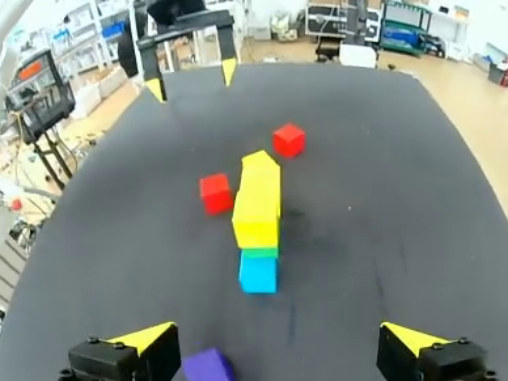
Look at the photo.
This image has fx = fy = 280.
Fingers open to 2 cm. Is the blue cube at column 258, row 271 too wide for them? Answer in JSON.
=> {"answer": true}
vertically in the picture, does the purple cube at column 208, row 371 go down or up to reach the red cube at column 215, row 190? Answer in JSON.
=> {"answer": "up"}
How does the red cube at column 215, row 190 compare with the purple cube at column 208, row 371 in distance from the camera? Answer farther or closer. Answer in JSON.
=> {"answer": "farther"}
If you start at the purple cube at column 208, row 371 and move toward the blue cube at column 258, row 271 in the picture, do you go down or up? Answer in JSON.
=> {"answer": "up"}
